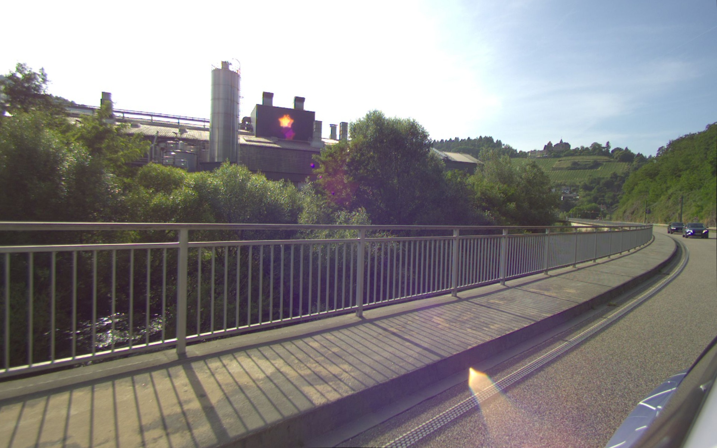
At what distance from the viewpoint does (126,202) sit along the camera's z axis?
1855 cm

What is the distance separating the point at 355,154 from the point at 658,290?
27.1 metres

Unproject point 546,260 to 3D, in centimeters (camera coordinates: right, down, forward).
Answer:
(478, 98, 919)

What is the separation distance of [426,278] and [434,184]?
1046 cm

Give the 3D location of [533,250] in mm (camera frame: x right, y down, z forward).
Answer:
(4172, 686, 8625)

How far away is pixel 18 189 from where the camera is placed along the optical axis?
1681 cm

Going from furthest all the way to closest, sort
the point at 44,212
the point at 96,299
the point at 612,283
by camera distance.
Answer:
1. the point at 96,299
2. the point at 44,212
3. the point at 612,283

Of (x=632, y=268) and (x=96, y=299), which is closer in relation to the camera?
(x=632, y=268)

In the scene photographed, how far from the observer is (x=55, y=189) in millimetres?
16972

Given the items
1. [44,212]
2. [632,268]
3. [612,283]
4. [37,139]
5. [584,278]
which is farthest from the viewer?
[37,139]

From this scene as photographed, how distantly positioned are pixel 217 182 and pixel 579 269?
18.6 meters

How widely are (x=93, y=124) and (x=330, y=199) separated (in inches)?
722

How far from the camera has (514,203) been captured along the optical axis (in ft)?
188

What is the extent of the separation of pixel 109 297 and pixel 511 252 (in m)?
21.6

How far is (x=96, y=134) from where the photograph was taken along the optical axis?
19122 millimetres

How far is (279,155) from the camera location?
66.0 m

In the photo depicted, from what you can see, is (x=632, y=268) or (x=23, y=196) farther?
(x=23, y=196)

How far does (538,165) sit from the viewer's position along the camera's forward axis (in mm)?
68286

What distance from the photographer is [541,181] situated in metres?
67.0

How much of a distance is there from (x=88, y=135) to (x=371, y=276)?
17.9 meters

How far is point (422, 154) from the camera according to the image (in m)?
34.8

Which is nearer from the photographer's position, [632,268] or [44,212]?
[632,268]

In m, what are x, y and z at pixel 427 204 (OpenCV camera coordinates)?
(6.93, -1.36, 34.97)
